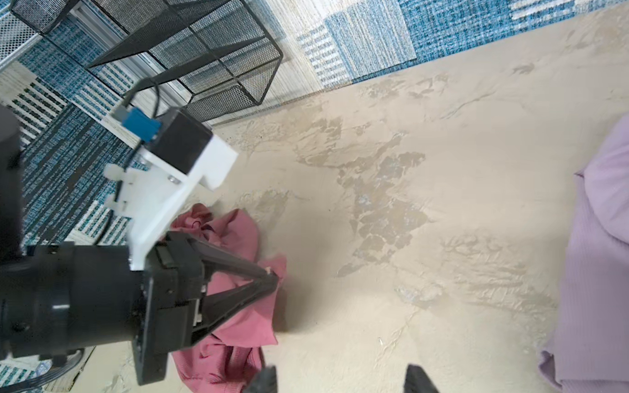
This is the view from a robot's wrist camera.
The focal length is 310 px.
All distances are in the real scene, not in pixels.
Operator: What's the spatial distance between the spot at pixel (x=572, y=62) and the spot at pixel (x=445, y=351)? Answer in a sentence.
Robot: The real-world distance between the spot at pixel (x=572, y=62) and the spot at pixel (x=445, y=351) is approximately 31.9 centimetres.
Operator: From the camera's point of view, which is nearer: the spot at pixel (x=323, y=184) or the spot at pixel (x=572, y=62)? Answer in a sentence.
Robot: When the spot at pixel (x=323, y=184) and the spot at pixel (x=572, y=62) are compared by distance to the camera, the closer is the spot at pixel (x=572, y=62).
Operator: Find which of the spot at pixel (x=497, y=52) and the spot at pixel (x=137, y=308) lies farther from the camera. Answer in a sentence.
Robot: Between the spot at pixel (x=497, y=52) and the spot at pixel (x=137, y=308), the greater distance from the camera belongs to the spot at pixel (x=497, y=52).
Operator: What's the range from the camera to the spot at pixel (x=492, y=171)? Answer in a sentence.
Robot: The range from the camera to the spot at pixel (x=492, y=171) is 30.3 centimetres.
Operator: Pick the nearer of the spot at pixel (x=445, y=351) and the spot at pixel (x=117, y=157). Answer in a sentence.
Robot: Looking at the spot at pixel (x=445, y=351) and the spot at pixel (x=117, y=157), what sits nearer the lens is the spot at pixel (x=445, y=351).
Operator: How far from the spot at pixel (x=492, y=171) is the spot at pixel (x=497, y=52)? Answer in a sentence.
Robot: A straight line from the spot at pixel (x=497, y=52) to the spot at pixel (x=492, y=171) would be 18.6 centimetres long.
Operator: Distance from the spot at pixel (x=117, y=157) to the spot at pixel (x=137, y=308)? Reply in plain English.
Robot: Straight-line distance, the spot at pixel (x=137, y=308) to the spot at pixel (x=117, y=157): 70.4 centimetres.
